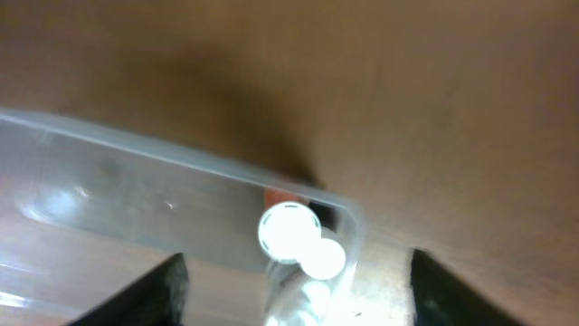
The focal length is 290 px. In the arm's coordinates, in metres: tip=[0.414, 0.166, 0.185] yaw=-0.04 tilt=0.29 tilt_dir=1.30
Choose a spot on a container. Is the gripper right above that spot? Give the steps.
Container: at (119, 198)
Spot straight below the gripper: (274, 167)
Offset right in the image ~ -0.154 m
Offset up in the image ~ -0.031 m
Image right, in the arm's axes = (cos(yaw), sin(yaw)) = (cos(-0.04), sin(-0.04)) = (0.999, -0.040)
Image up, in the arm's axes = (-sin(yaw), cos(yaw)) = (0.040, 0.999)
Move = offset right * image right + offset up * image up = -0.154 * (0.999, -0.040) + (-0.031) * (0.040, 0.999) = (-0.155, -0.025) m
Target = tip + move = (0.414, 0.166) + (-0.155, -0.025) = (0.259, 0.141) m
Distance to move = sqrt((-0.155)**2 + (-0.025)**2) = 0.157 m
Lined up (within 0.02 m)? 0.157 >= 0.02, so no
